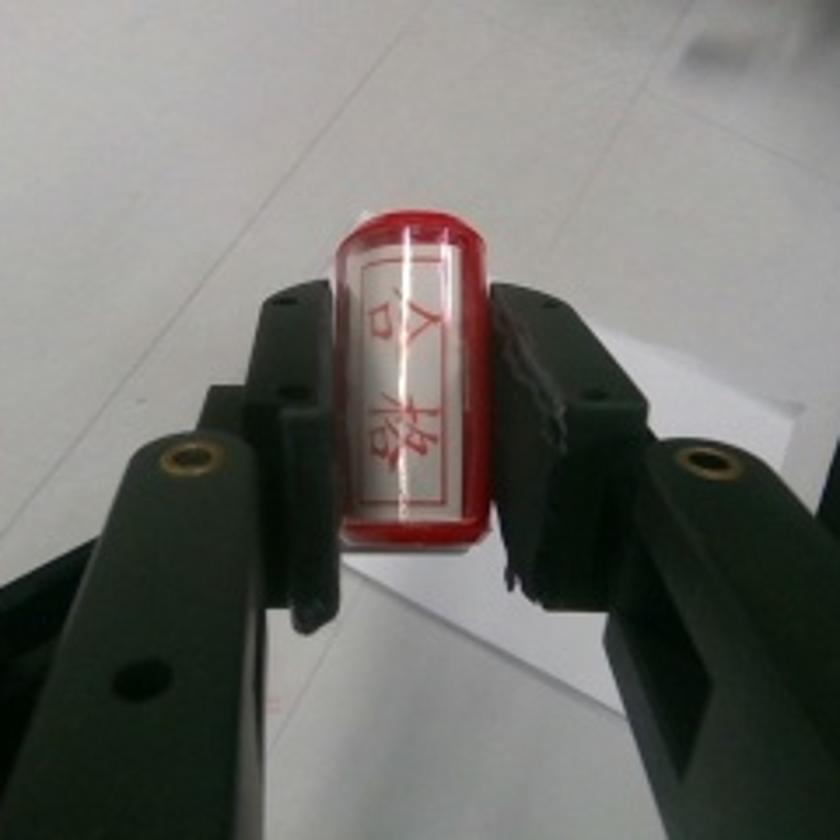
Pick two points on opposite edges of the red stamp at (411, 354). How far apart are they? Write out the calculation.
True span ≈ 4.7 cm
Opposite edges: (411, 211), (411, 547)
Apparent span = 547 − 211 = 336 px
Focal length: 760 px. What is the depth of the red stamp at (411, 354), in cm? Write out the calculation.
Depth = focal length × true span / apparent span = 760 × 4.7 / 336 = 10.6 cm
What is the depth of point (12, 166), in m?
0.257
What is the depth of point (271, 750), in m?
0.191
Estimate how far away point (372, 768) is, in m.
0.191
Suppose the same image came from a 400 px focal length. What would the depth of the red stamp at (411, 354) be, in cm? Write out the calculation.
Depth = focal length × true span / apparent span = 400 × 4.7 / 336 = 5.6 cm
